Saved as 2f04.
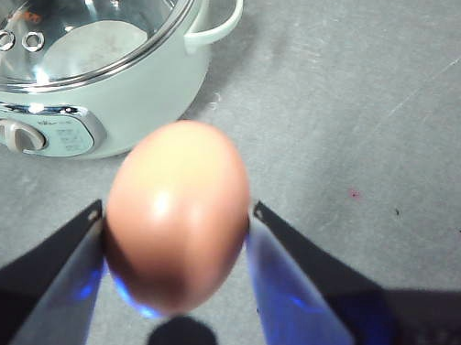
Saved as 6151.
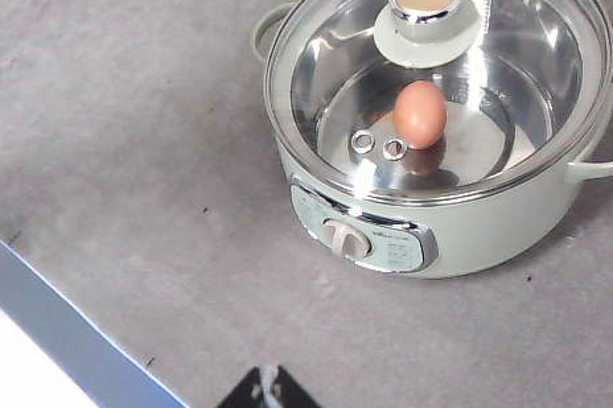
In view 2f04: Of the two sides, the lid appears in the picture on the left.
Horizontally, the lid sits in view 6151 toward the right.
